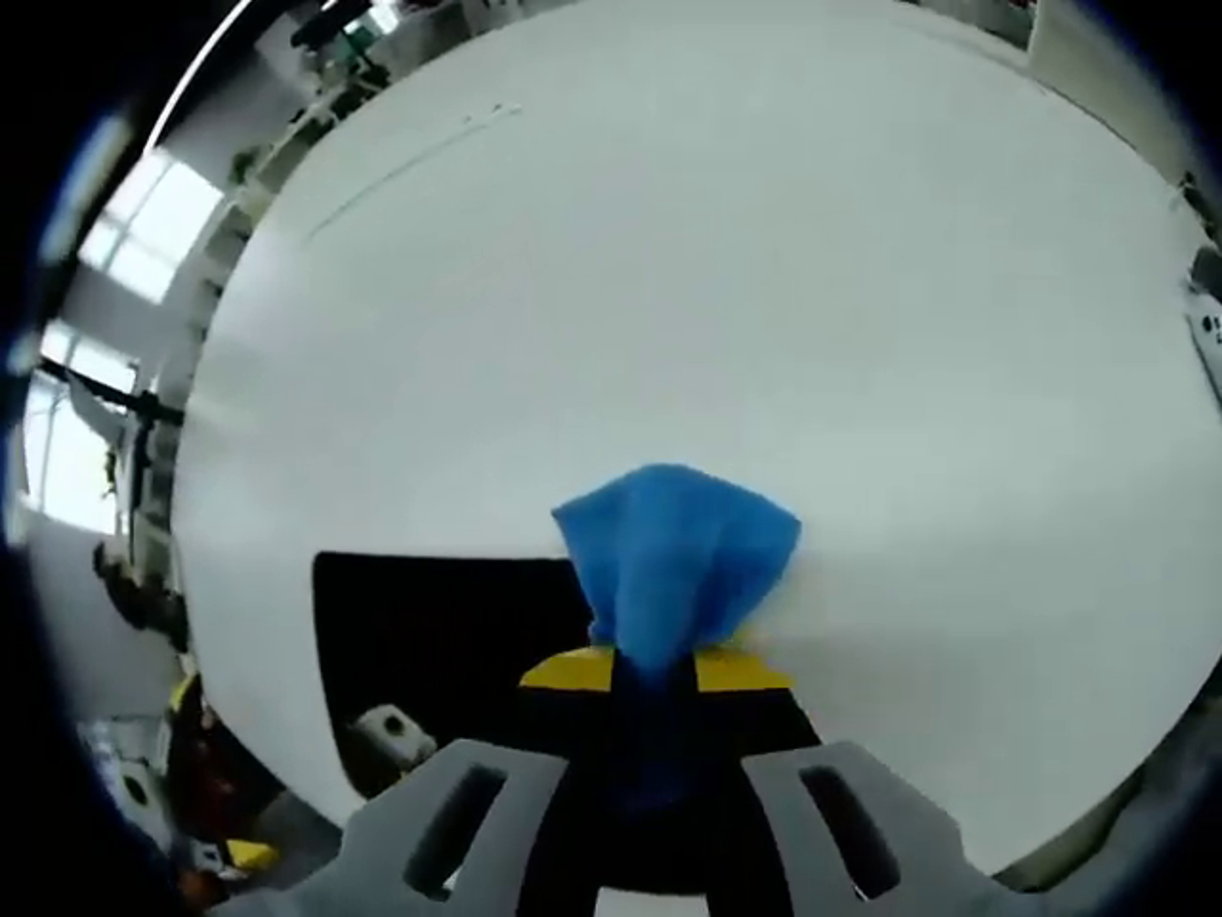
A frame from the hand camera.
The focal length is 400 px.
How wide is the soft blue cleaning cloth seen at [676, 549] where the fingers would close on it? Tell me briefly.
Answer:
6.1 centimetres or so.
